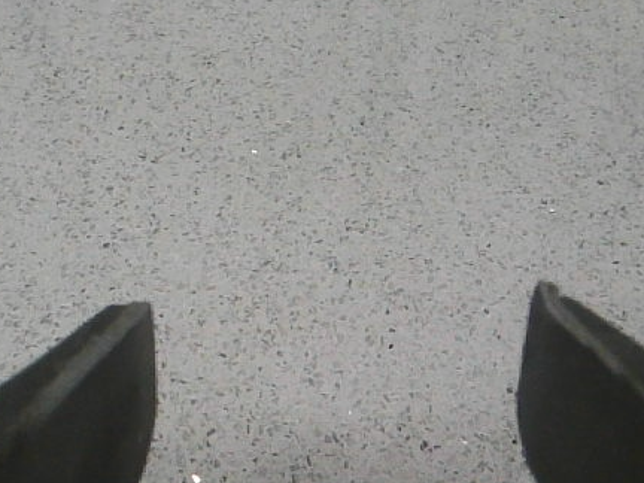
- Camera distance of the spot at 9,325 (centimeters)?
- About 29.2 cm from the camera.
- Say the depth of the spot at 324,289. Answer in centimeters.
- Around 30.7 cm.
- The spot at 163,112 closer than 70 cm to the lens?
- Yes.
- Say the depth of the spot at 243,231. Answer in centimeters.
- The spot at 243,231 sits about 32.0 cm away.
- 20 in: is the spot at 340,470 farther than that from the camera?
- No.
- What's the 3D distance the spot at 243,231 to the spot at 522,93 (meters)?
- Somewhere around 0.165 m.
